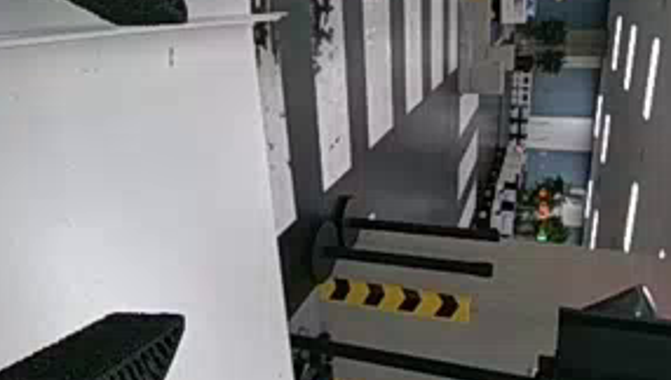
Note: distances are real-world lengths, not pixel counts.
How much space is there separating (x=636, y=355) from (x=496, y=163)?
10.497m

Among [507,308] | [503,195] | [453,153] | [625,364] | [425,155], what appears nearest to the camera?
[625,364]

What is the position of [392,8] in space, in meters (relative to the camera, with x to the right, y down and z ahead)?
(0.409, -1.279, 3.497)

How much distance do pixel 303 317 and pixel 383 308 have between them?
40.4cm

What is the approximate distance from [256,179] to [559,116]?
45.944 ft

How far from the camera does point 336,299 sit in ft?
8.884

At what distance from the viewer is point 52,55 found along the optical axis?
0.358 m

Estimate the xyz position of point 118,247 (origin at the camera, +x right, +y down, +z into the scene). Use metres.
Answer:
(-0.176, 0.046, 0.432)

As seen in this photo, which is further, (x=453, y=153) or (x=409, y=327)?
(x=453, y=153)

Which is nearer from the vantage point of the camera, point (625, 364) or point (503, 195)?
point (625, 364)

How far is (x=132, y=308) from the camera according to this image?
45.4cm

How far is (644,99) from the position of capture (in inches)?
302.78

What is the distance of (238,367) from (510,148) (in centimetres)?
1319.8

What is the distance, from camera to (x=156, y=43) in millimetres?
444

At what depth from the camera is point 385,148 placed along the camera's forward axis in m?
3.642

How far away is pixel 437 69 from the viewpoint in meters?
5.044

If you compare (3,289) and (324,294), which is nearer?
(3,289)

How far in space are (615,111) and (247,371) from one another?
450.83 inches

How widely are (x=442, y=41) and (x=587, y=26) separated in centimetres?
909.3

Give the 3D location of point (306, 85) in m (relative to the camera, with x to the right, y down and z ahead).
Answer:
(-0.131, -0.492, 2.390)

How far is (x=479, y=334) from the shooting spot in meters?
2.479

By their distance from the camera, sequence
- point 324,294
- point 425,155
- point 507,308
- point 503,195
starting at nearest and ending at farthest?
point 507,308 < point 324,294 < point 425,155 < point 503,195

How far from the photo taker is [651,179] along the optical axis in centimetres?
689.4
